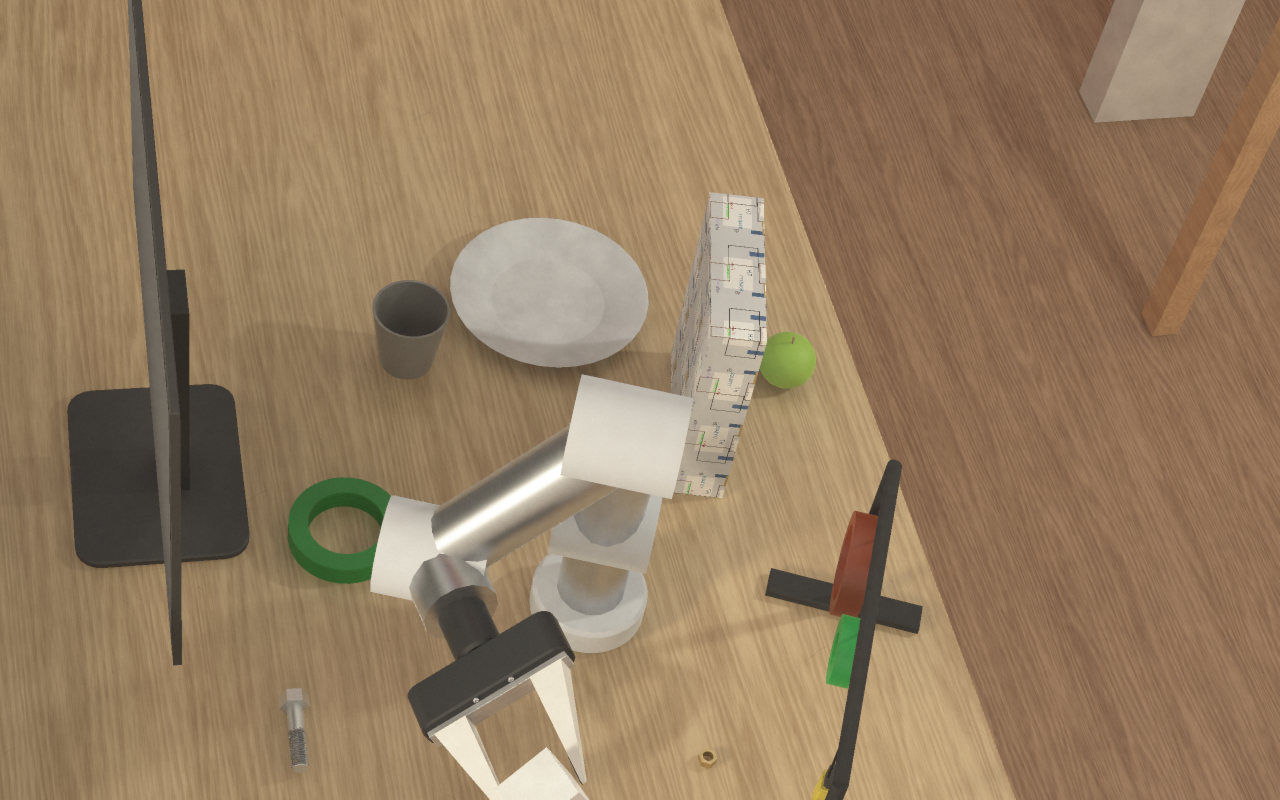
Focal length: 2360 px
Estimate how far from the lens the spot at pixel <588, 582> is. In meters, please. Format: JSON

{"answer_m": 2.28}

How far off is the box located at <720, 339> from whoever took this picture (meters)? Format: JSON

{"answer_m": 2.29}

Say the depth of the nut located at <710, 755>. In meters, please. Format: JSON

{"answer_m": 2.28}

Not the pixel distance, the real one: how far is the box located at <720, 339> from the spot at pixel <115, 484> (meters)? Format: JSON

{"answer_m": 0.63}

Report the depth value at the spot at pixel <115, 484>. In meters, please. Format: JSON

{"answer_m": 2.37}

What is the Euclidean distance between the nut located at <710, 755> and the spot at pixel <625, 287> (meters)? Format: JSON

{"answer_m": 0.59}

